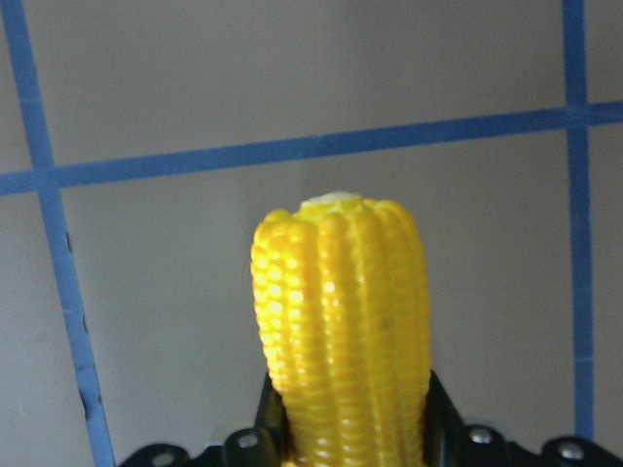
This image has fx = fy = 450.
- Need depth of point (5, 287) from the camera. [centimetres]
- 20.9 centimetres.
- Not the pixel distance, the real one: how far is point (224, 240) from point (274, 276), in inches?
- 3.6 inches.
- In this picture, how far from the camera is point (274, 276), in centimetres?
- 12.3 centimetres.
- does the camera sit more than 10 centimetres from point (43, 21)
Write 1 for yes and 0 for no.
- 1
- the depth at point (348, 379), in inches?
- 4.8 inches.
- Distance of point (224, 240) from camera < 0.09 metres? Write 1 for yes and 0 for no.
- 0
